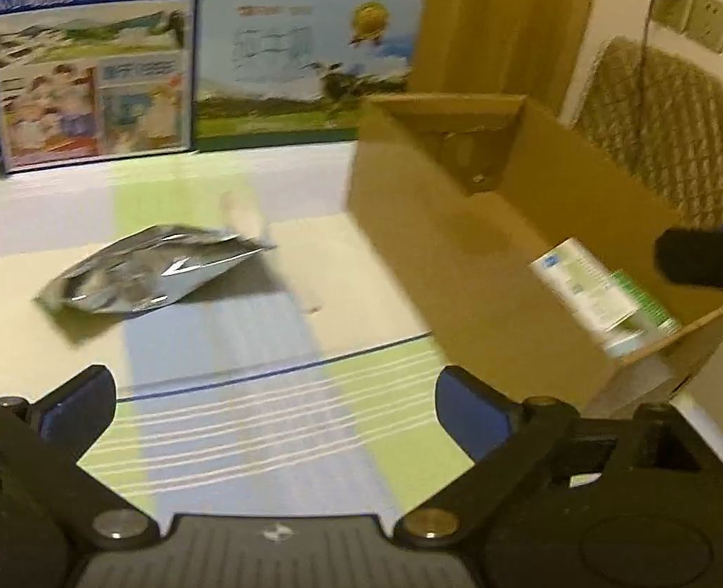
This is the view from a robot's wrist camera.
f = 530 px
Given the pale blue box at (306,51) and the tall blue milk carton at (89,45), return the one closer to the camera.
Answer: the tall blue milk carton
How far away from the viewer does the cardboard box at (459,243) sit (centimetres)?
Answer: approx. 37.6 centimeters
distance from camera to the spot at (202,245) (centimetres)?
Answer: approx. 38.6 centimeters
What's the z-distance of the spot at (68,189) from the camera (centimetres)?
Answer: approx. 48.1 centimeters
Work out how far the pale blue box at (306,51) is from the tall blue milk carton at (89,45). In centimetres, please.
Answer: approx. 23.7 centimeters
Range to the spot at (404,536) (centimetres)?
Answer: approx. 6.3 centimeters
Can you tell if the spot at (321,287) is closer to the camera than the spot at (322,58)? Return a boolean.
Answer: true
